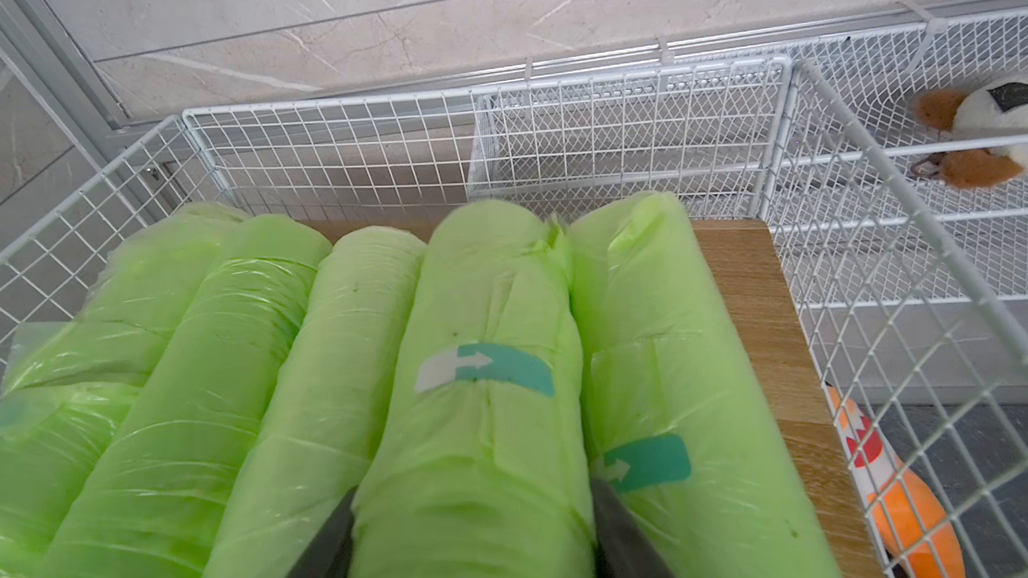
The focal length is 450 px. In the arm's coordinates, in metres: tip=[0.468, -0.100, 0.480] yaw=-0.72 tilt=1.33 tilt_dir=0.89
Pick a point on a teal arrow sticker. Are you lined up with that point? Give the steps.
Teal arrow sticker: at (470, 362)
Going straight down, the gripper lands at: (476, 512)
Gap right in the picture ≈ 0.003 m
Gap up in the picture ≈ 0.020 m
Picture right, in the arm's axes = (cos(yaw), sin(yaw)) = (cos(-0.72), sin(-0.72)) = (0.752, -0.659)
Picture up, in the arm's axes = (-sin(yaw), cos(yaw)) = (0.659, 0.752)
Move = gap right * picture right + gap up * picture up = 0.003 * (0.752, -0.659) + 0.020 * (0.659, 0.752) = (0.015, 0.013) m
Goal = tip + move = (0.468, -0.100) + (0.015, 0.013) = (0.483, -0.087) m
Distance to move = sqrt(0.015^2 + 0.013^2) = 0.01985 m
Lined up (within 0.02 m)? 0.01985 < 0.02, so yes
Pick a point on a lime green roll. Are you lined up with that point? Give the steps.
Lime green roll: at (687, 449)
Going straight down, the gripper lands at: (476, 512)
Gap right in the picture ≈ 0.045 m
Gap up in the picture ≈ 0.009 m
Picture right, in the arm's axes = (cos(yaw), sin(yaw)) = (cos(-0.72), sin(-0.72)) = (0.752, -0.659)
Picture up, in the arm's axes = (-sin(yaw), cos(yaw)) = (0.659, 0.752)
Move = gap right * picture right + gap up * picture up = 0.045 * (0.752, -0.659) + 0.009 * (0.659, 0.752) = (0.040, -0.023) m
Goal = tip + move = (0.468, -0.100) + (0.040, -0.023) = (0.508, -0.123) m
Distance to move = sqrt(0.040^2 + (-0.023)^2) = 0.046 m
Lined up (within 0.02 m)? 0.046 >= 0.02, so no
